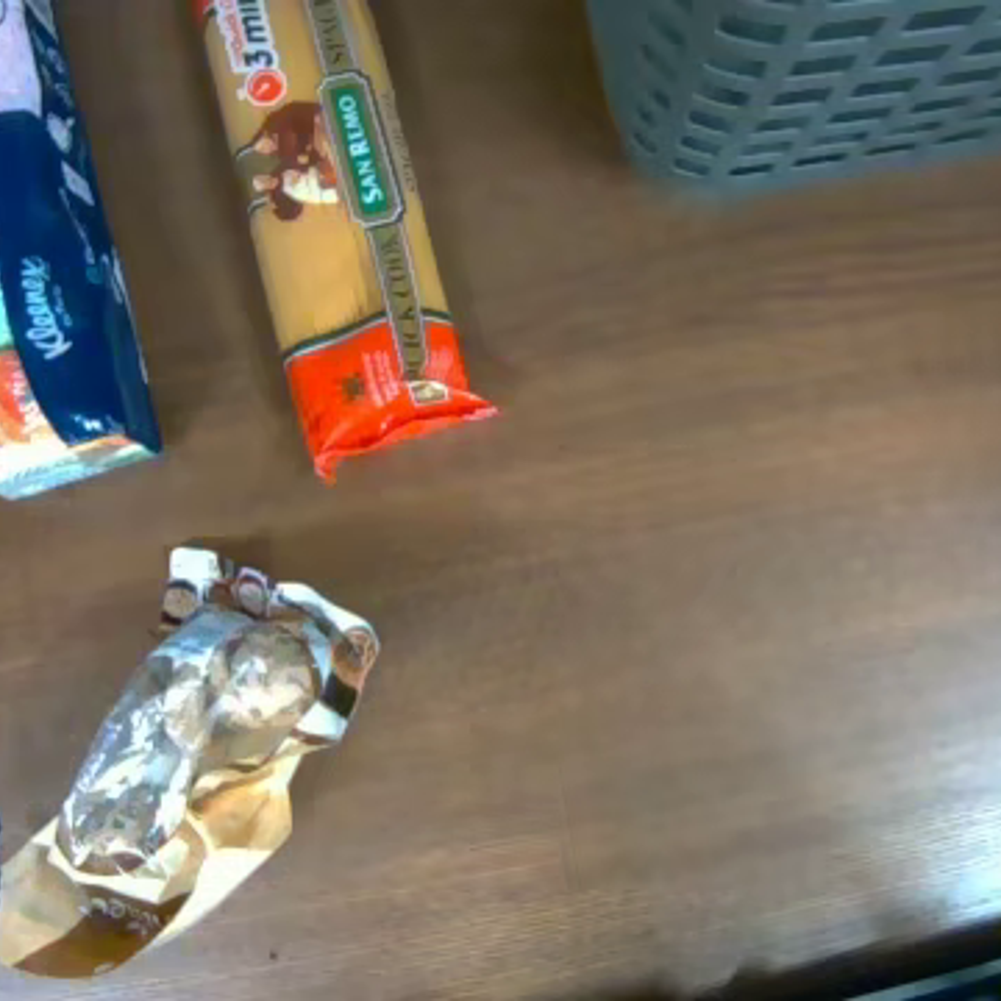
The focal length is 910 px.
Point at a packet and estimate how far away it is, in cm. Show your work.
Position in the image: (321, 157)
Endpoints: (253, 241), (415, 190)
Size in pixels = sqrt((415 - 253)^2 + (241 - 190)^2) = 170 px
True size ≈ 8.0 cm
Distance = focal length * true size / size in pixels = 910 * 8.0 / 170 = 42.8 cm
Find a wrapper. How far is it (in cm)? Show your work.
Position in the image: (240, 693)
Endpoints: (93, 742), (279, 843)
Size in pixels = sqrt((279 - 93)^2 + (843 - 742)^2) = 212 px
True size ≈ 8.9 cm
Distance = focal length * true size / size in pixels = 910 * 8.9 / 212 = 38.2 cm
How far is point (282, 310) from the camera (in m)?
0.425
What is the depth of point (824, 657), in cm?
44.3
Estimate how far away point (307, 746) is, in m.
0.361
